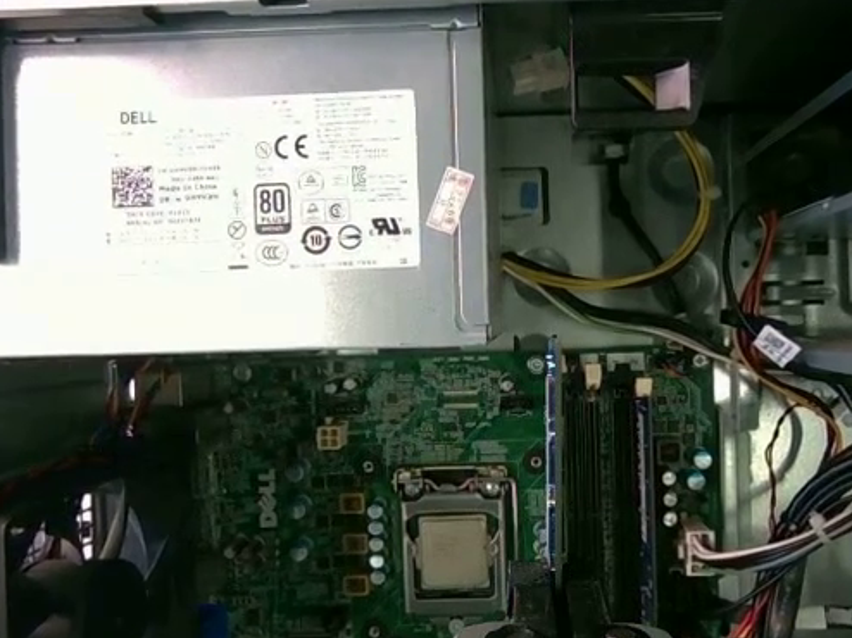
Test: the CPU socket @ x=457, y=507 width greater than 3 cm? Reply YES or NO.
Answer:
YES
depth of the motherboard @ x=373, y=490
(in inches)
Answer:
12.0 in
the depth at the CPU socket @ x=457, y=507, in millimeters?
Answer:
300 mm
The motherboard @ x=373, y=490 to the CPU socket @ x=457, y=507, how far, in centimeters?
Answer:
3.9 cm
